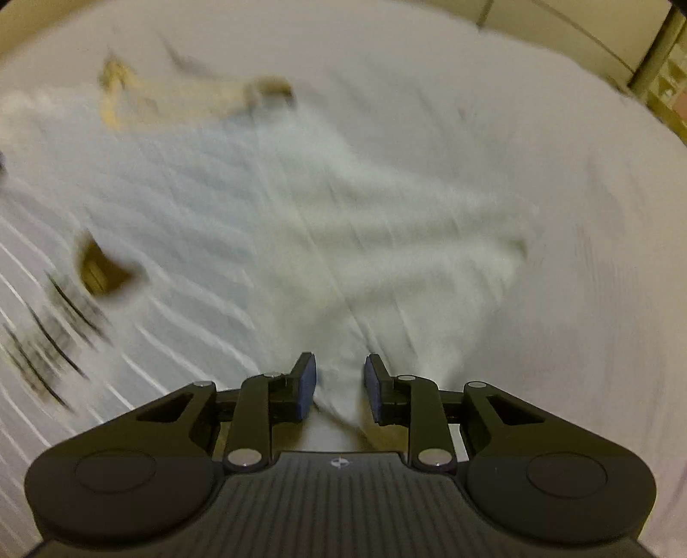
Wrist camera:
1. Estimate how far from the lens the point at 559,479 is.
4.0 cm.
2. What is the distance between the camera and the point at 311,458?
Depth: 5.6 cm.
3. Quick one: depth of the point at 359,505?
Roughly 4.4 cm.
